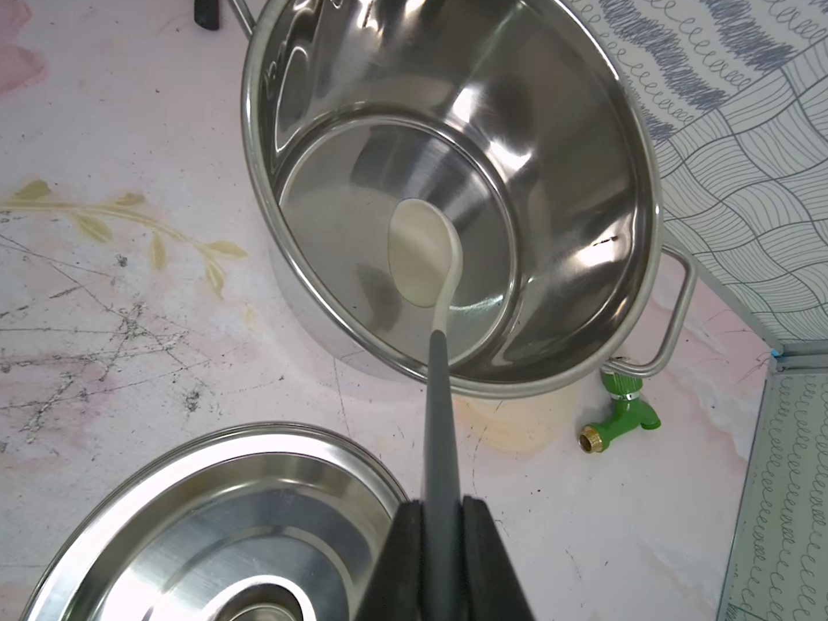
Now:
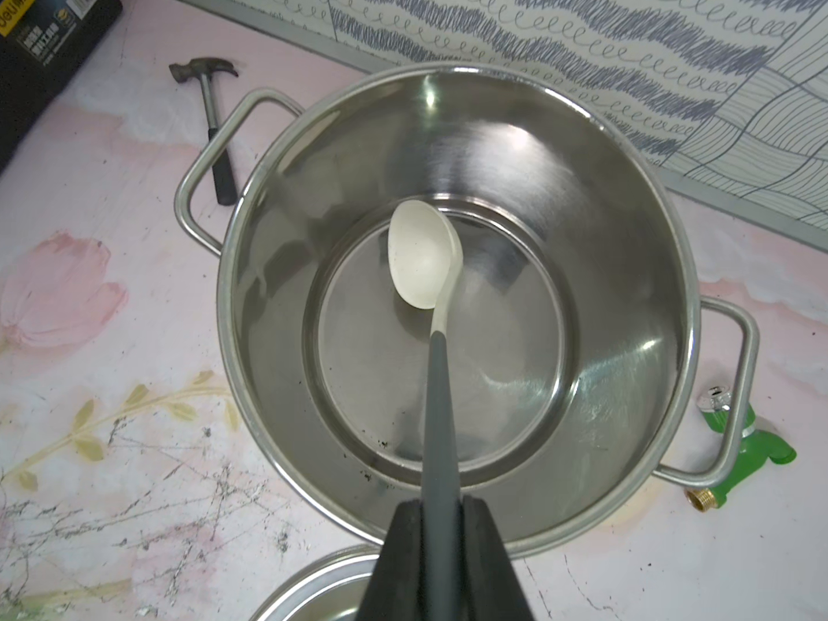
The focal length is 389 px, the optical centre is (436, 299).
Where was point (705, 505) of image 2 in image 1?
[592, 447]
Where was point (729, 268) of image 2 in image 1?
hidden
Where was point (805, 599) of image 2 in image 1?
[641, 537]
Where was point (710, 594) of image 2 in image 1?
[578, 523]
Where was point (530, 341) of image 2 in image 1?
[484, 276]
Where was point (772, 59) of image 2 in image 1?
[724, 104]
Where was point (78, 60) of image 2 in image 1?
out of view
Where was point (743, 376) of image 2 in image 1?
[682, 305]
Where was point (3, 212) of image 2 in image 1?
out of view
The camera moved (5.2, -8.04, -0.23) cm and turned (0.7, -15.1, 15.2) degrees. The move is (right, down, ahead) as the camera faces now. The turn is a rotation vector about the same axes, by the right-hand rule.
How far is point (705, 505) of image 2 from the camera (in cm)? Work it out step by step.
In image 1: (592, 447)
Lens distortion: small, but non-square pixels can throw off triangulation
Depth ≈ 33.2 cm
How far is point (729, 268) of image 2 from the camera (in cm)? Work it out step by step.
In image 1: hidden, so can't triangulate
Depth ≈ 41.1 cm
